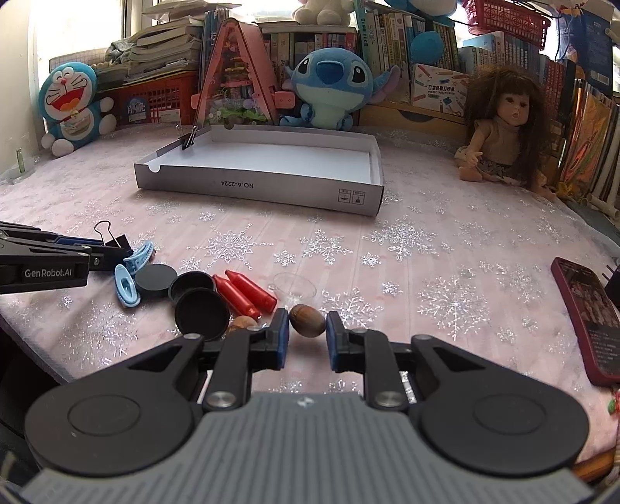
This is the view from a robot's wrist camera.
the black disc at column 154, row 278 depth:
18.9 cm.
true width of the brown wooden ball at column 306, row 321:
2.1 cm.
